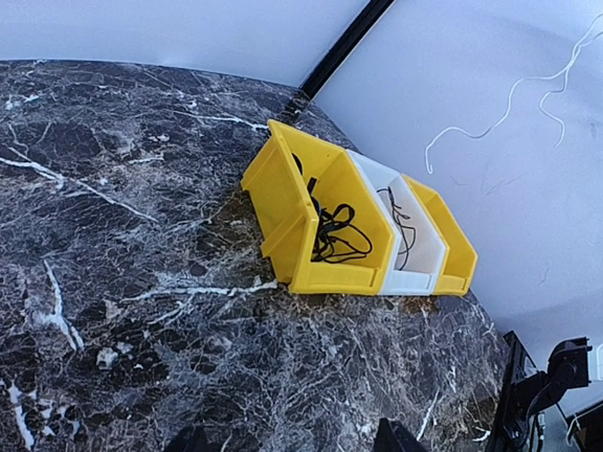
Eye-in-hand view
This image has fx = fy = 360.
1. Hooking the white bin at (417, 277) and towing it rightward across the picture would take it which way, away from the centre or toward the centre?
away from the centre
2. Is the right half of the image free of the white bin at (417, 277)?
no
